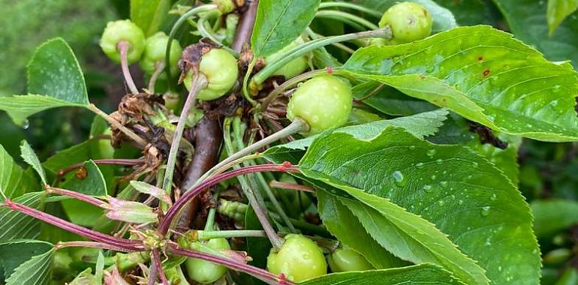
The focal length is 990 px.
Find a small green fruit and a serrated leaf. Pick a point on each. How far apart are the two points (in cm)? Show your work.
Small green fruit: pixel (321, 103), depth ≈ 22.0 cm
Serrated leaf: pixel (365, 133), depth ≈ 21.6 cm
Offset across the image ≈ 1.1 cm
Depth offset = 22.0 - 21.6 = 0.4 cm
Straight-line distance = √(offset across the image² + depth offset²) = √(1.1² + 0.4²) = 1.2 cm
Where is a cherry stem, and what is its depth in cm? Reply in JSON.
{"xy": [214, 182], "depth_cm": 21.4}
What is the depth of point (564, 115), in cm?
22.0
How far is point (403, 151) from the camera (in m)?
0.21
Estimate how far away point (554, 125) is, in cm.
22.0
